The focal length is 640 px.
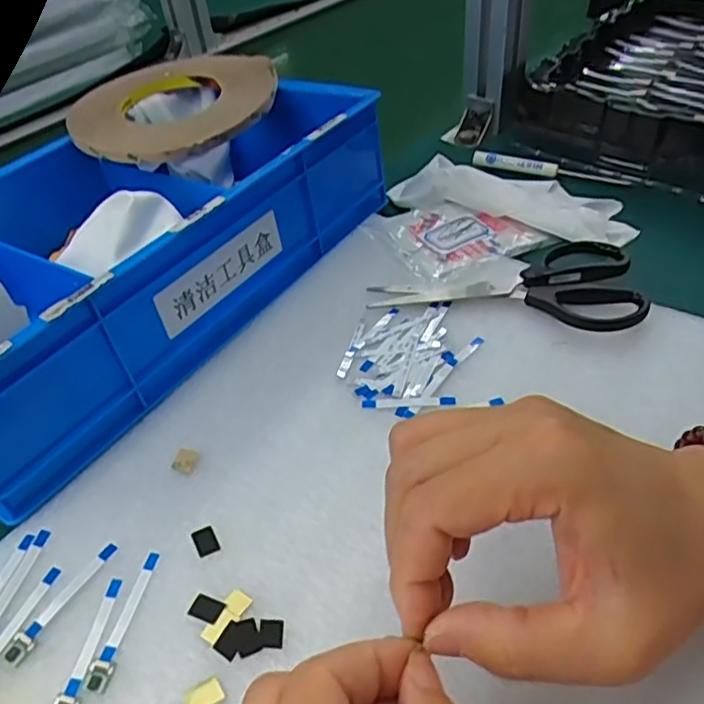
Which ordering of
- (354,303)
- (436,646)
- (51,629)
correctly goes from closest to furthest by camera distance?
(436,646)
(51,629)
(354,303)

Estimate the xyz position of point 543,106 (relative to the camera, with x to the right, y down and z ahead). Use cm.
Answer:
(15.9, -20.4, 52.8)

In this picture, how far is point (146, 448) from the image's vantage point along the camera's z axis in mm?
343

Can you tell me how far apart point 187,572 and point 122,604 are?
0.097ft

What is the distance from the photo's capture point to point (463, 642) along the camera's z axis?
19.6cm

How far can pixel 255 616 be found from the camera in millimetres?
271

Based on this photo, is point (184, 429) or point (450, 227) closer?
point (184, 429)

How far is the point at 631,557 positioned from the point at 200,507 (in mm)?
202

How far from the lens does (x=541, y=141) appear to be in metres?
0.533

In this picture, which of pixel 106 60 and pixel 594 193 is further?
pixel 106 60

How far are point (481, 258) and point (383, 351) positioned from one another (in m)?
0.109

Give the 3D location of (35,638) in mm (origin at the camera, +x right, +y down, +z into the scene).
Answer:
(-134, 121, 269)

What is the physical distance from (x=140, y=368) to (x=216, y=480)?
0.076 m

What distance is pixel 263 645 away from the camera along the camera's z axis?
26.1 centimetres

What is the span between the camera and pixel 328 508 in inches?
12.05

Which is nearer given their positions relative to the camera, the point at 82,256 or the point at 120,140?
the point at 82,256

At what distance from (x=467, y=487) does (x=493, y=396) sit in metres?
0.158

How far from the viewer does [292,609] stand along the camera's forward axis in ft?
0.891

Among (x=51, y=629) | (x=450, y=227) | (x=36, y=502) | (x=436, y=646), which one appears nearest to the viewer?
(x=436, y=646)

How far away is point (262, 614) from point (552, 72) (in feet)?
1.773

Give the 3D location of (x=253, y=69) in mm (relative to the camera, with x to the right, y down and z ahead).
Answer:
(-78, -223, 503)

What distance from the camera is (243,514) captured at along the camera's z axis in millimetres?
309

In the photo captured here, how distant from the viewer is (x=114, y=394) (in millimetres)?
342
